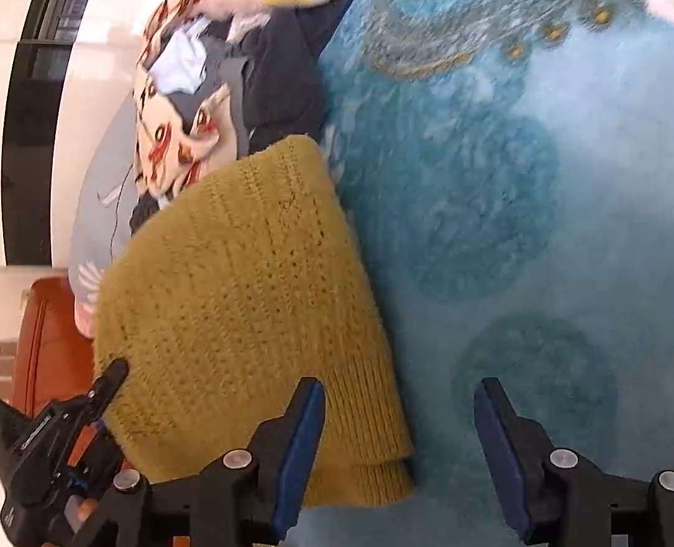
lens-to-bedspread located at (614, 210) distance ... 5 inches
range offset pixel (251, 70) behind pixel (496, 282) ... 6 inches
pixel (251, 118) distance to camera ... 14 inches
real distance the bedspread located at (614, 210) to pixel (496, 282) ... 3 inches
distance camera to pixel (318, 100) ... 13 inches
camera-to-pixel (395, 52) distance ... 10 inches
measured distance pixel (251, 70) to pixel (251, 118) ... 2 inches
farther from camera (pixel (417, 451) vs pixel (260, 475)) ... Pixel (417, 451)
